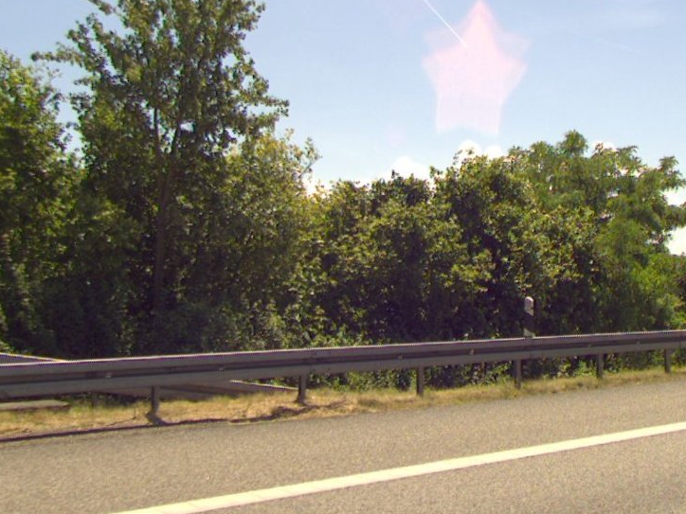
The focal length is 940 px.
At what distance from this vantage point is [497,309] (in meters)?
18.3

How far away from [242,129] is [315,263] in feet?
12.6

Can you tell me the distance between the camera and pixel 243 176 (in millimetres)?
15584

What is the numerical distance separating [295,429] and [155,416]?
1585 millimetres

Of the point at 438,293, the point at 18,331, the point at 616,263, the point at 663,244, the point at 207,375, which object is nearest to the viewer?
the point at 207,375

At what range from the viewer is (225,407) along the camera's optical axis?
35.1 feet

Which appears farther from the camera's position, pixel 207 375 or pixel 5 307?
pixel 5 307

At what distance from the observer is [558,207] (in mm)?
20756

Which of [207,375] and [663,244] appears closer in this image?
[207,375]

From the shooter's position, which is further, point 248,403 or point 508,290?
point 508,290

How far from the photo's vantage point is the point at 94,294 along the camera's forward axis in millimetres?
13546

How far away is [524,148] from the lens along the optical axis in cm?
2499

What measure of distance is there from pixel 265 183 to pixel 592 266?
8.25m

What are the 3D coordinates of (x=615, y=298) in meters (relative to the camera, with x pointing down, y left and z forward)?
(0.88, -5.97, 20.33)

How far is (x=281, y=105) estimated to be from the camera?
49.1 ft

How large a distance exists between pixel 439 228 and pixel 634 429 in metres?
9.03

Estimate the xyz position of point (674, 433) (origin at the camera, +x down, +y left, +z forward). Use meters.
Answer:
(1.69, -3.30, 9.21)

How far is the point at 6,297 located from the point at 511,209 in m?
10.5

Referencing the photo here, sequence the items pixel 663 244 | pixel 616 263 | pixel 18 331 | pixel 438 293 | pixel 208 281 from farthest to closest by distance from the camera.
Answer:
pixel 663 244, pixel 616 263, pixel 438 293, pixel 208 281, pixel 18 331

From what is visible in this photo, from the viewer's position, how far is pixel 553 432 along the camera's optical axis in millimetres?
9234

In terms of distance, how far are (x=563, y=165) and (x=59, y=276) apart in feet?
47.0

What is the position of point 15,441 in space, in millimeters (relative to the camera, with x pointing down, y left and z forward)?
(1631, 2983, 8675)

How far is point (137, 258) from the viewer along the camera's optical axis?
1596 centimetres
